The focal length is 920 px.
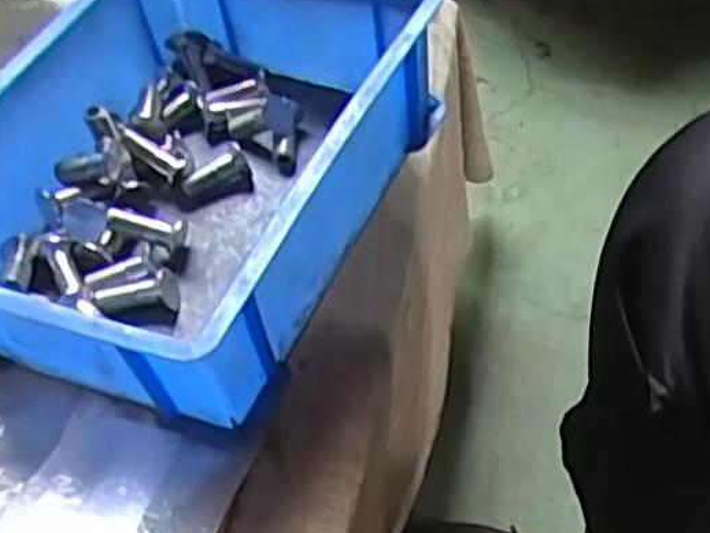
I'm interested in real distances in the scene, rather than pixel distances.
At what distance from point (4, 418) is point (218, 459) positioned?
0.342ft

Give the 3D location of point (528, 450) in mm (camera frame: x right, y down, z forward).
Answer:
(142, 151, 735)

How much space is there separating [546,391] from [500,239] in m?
0.166

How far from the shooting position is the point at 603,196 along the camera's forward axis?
2.860ft

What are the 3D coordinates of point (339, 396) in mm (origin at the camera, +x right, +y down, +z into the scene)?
(-7, 63, 447)

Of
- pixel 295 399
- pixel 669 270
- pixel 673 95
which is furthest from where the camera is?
pixel 673 95

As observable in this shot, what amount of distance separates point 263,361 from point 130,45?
211 mm

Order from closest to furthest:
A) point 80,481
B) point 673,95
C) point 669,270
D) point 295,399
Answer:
point 669,270 < point 80,481 < point 295,399 < point 673,95

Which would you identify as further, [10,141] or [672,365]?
[10,141]

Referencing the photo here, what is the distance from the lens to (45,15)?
0.573 meters

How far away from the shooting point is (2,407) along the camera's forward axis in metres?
0.437

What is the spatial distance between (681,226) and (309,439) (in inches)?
7.67

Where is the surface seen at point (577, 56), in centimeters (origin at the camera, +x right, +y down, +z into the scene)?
(23.6, -22.0, 97.8)

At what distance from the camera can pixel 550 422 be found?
75.1cm

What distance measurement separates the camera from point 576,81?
37.68 inches

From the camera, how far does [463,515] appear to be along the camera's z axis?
68.7cm

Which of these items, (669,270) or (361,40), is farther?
(361,40)

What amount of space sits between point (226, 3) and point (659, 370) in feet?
1.044

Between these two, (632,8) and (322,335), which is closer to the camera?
(322,335)

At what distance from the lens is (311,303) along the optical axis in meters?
0.441

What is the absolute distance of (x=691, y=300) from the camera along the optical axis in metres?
0.332

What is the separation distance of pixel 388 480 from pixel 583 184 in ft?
1.466

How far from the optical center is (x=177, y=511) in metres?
0.375
